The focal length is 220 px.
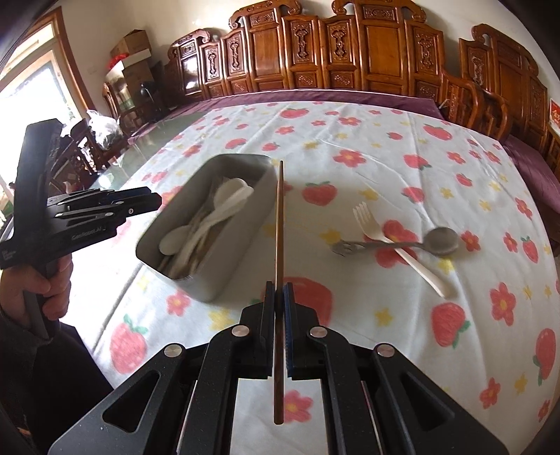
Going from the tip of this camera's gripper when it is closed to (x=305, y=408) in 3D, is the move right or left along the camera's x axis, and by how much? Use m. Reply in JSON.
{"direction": "right", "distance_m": 0.022}

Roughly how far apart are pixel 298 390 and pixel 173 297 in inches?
7.12

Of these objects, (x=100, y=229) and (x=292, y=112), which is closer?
(x=100, y=229)

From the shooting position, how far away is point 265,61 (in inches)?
40.50

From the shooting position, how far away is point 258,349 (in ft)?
0.239

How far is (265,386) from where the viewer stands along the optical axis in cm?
16.3

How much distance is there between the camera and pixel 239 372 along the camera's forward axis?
6.6 cm

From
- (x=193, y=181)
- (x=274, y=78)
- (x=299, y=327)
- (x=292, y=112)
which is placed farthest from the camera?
(x=274, y=78)

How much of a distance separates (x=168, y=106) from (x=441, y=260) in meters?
2.187

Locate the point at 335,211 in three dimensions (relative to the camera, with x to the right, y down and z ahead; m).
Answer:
(0.075, -0.033, 0.276)

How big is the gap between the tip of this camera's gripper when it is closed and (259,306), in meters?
0.031

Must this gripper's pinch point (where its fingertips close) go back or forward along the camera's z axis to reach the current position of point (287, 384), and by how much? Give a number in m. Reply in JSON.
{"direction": "forward", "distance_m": 0.033}

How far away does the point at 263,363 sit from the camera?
0.067 m

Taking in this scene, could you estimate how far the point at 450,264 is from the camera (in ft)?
0.634

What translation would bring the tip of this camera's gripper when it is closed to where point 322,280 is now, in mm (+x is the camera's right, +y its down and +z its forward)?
(45, 10, 92)

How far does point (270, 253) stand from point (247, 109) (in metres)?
0.579

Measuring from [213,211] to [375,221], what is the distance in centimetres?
21.5

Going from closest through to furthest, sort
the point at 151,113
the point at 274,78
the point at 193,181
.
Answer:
1. the point at 193,181
2. the point at 274,78
3. the point at 151,113

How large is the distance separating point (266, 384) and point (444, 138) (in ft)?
1.872

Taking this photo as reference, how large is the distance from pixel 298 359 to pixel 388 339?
14.7 centimetres

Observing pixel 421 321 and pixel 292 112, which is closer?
pixel 421 321

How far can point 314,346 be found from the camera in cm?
7.5

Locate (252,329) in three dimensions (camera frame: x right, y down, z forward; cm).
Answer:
(-1.1, 3.9, 8.3)

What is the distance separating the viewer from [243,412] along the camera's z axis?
0.487 ft

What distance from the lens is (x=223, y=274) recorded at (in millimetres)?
229

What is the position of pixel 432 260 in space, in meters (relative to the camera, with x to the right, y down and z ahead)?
(0.178, 0.028, 0.203)

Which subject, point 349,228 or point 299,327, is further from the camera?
point 349,228
